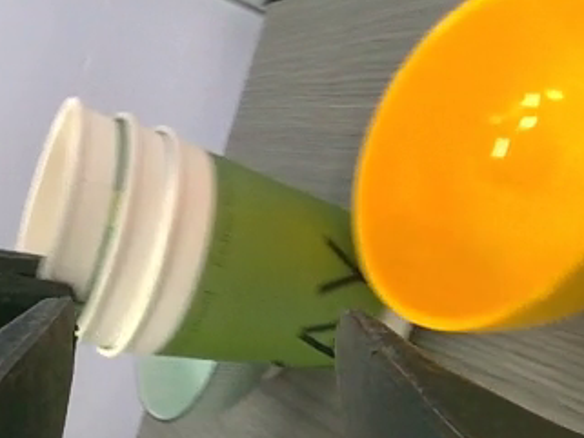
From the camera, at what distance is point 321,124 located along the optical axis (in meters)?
0.42

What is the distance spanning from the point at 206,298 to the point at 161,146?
55 mm

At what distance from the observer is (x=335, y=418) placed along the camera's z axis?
1.091ft

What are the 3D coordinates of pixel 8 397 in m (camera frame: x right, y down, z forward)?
(-0.041, 0.026, 0.098)

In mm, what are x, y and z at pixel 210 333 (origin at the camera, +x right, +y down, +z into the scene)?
(-29, 40, 245)

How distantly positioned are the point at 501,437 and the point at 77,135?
174 mm

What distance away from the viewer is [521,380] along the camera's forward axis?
0.834ft

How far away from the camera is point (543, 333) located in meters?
0.25

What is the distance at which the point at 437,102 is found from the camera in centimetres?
26.4

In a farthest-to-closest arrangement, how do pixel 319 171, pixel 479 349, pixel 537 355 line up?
pixel 319 171 > pixel 479 349 > pixel 537 355

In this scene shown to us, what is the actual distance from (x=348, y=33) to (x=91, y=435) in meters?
0.39

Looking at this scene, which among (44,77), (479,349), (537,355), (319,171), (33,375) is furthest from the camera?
(44,77)

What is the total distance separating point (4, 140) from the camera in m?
0.52

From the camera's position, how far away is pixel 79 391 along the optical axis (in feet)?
1.89

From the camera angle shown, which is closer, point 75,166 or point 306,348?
point 75,166

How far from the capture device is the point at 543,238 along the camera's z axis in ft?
0.79

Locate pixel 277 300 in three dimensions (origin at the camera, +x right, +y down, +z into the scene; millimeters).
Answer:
(-6, 29, 250)

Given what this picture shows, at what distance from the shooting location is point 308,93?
1.453 feet

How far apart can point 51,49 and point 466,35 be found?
372mm

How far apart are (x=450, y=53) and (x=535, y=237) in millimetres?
70

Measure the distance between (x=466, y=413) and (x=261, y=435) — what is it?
30.6 cm

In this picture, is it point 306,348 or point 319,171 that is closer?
point 306,348

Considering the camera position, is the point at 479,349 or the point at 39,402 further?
the point at 479,349
